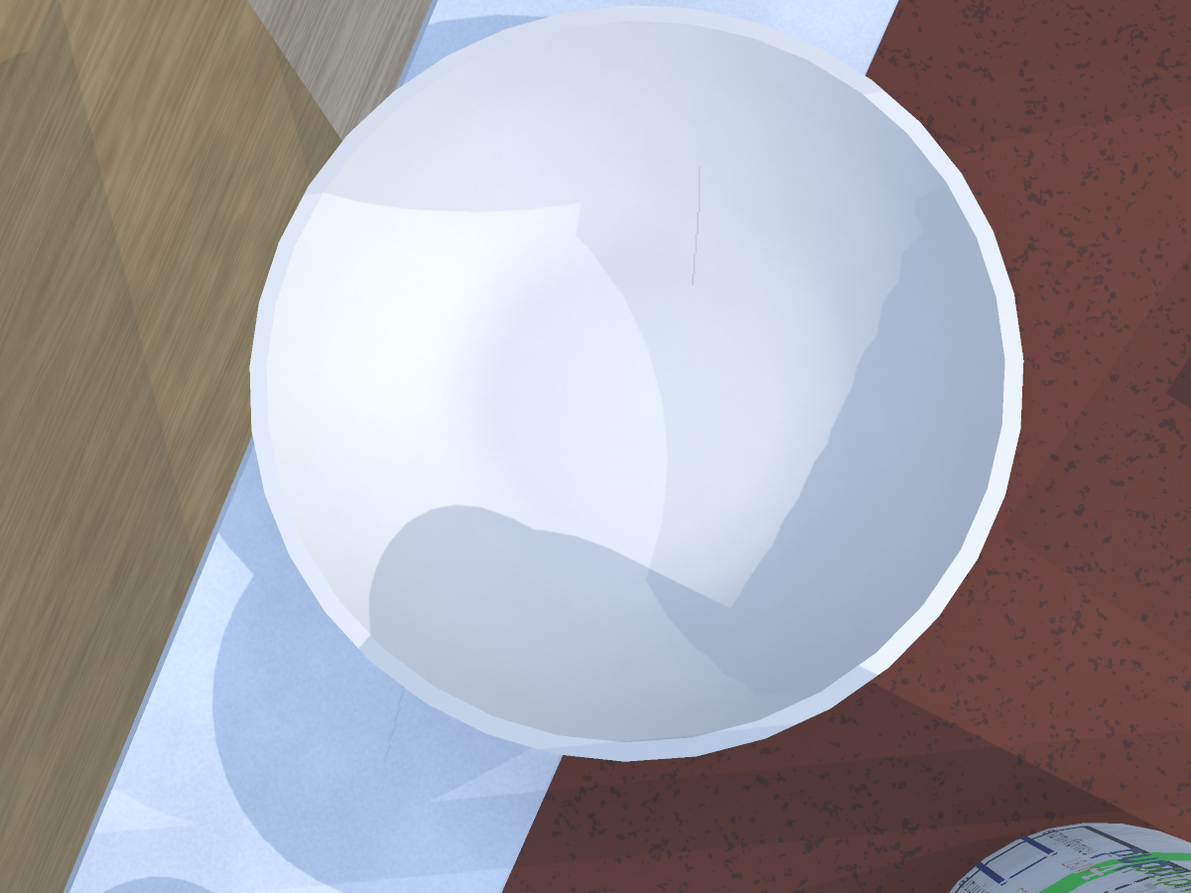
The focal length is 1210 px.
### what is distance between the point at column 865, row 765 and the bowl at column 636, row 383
Around 8.3 centimeters, point to point.

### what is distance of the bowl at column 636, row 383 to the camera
Roughly 23.4 centimeters from the viewpoint.

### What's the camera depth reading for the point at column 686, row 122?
Roughly 22.9 centimeters from the viewpoint.

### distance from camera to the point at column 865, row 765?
About 22.3 centimeters from the camera.

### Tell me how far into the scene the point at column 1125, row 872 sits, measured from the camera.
About 17.3 centimeters from the camera.

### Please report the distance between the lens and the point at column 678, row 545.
About 22.8 centimeters.

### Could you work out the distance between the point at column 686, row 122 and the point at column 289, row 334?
approx 8.4 centimeters

